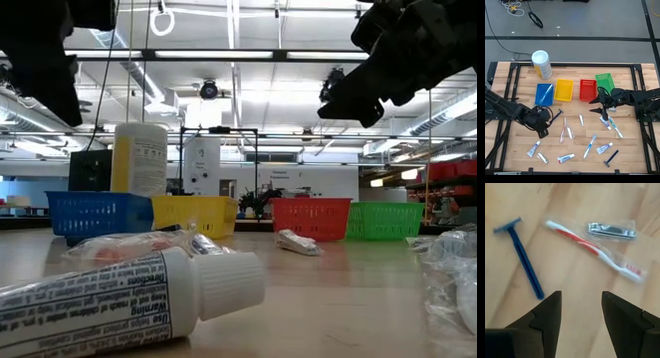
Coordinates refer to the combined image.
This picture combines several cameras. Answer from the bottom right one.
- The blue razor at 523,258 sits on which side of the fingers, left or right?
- Hmm, left.
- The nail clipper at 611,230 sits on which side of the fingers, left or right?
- Hmm, right.
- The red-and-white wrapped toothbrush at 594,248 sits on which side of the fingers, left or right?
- Hmm, right.
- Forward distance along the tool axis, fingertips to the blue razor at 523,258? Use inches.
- It's 4.2 in.
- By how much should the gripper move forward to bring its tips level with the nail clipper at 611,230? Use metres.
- Close to 0.145 m.
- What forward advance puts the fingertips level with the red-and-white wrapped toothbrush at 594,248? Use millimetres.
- 132 mm in the pointing direction.
